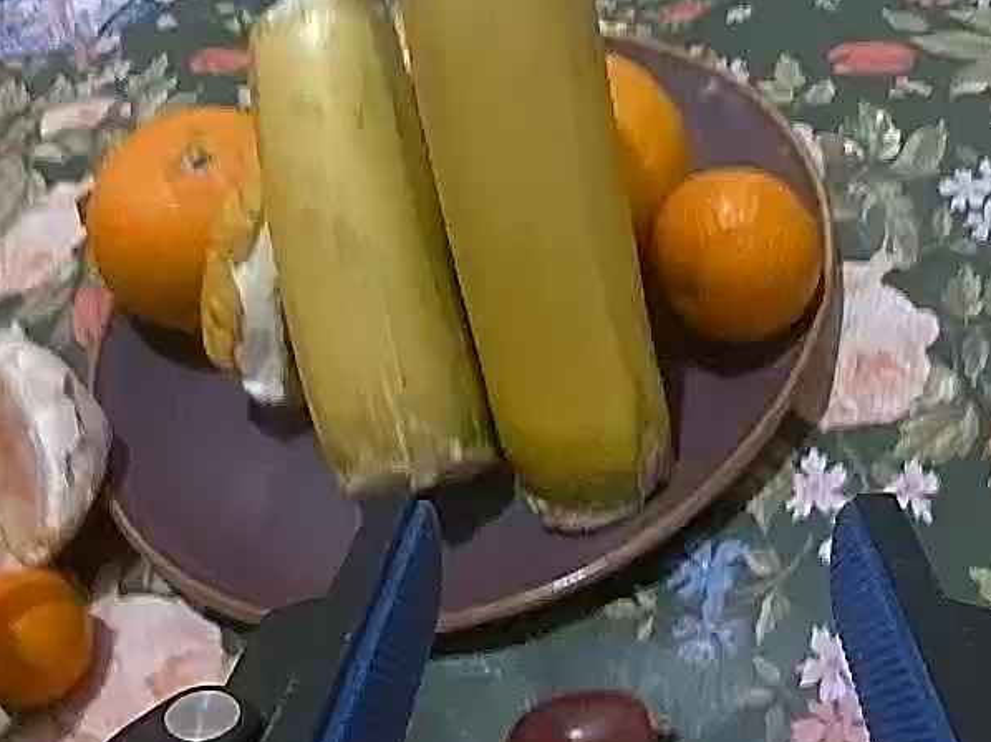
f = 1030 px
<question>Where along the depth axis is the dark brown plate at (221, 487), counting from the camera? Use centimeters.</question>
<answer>22.5 centimeters</answer>
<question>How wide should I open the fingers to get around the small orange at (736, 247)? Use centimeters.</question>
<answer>3.7 centimeters</answer>
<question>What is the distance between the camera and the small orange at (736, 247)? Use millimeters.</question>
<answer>205 millimeters</answer>
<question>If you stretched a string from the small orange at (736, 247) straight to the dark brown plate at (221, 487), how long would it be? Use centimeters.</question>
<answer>13.2 centimeters</answer>
